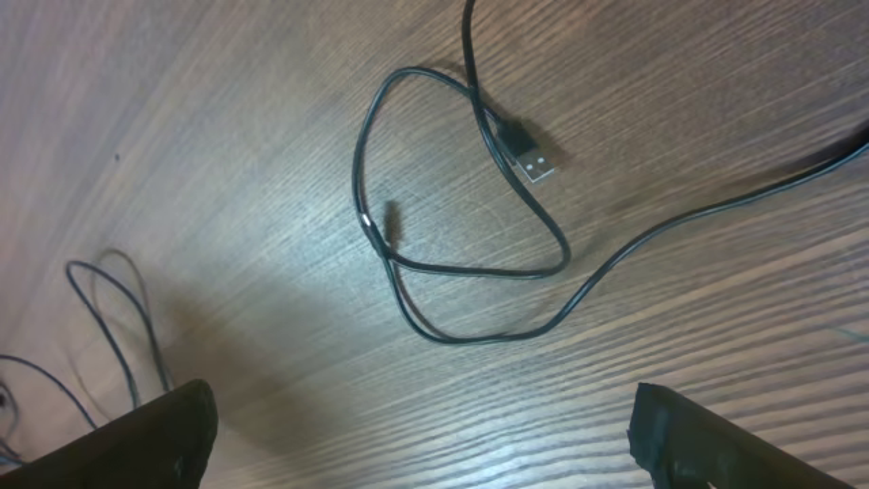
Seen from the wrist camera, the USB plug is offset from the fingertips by 4 centimeters to the right.
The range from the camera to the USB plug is 20 centimeters.
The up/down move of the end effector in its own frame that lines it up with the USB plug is 3 centimeters up.
